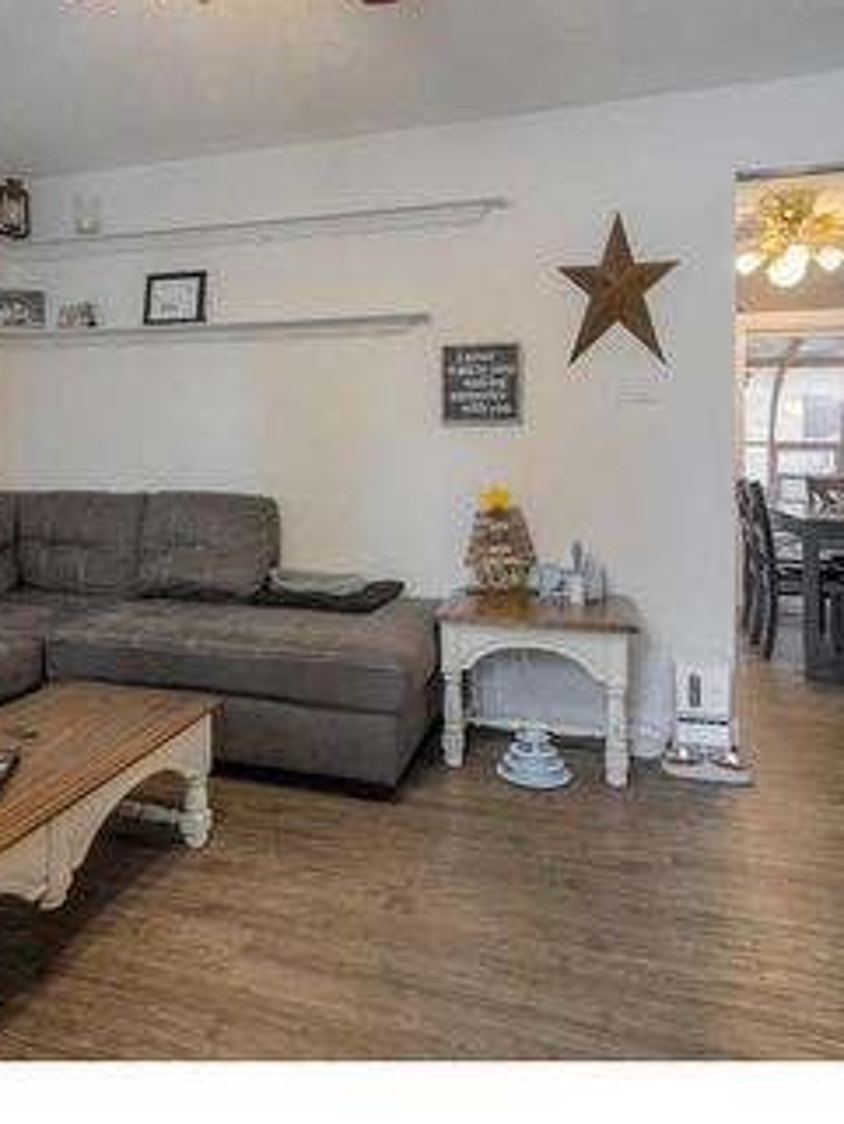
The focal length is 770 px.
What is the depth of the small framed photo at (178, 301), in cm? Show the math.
Endpoints: (143, 298), (206, 298)
Real span ≈ 30.3 cm
Apparent span = 206 − 143 = 63 px
Depth = focal length × real span ÷ apparent span = 770 × 30.3 ÷ 63 = 370.3 cm
